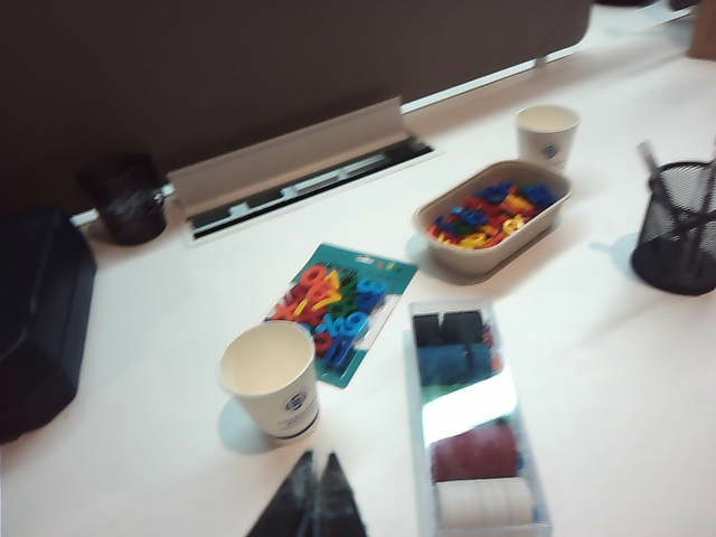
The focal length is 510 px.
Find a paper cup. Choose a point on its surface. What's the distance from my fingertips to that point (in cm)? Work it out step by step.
Where the fingertips would meet: pixel (318, 473), depth: about 9.5 cm
Paper cup: pixel (271, 377), depth: about 44.6 cm
Forward = object depth - fingertip depth = 44.6 - 9.5 = 35.1 cm
Right of the fingertips: about -7.5 cm
Down from the fingertips: about 5.7 cm
Straight-line distance = sqrt(forward^2 + right^2 + down^2) = sqrt(35.1^2 + (-7.5)^2 + 5.7^2) = 36.3 cm
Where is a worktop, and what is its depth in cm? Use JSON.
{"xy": [147, 449], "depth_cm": 44.1}
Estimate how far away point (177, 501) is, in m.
0.402
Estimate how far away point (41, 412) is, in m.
0.465
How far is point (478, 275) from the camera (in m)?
0.549
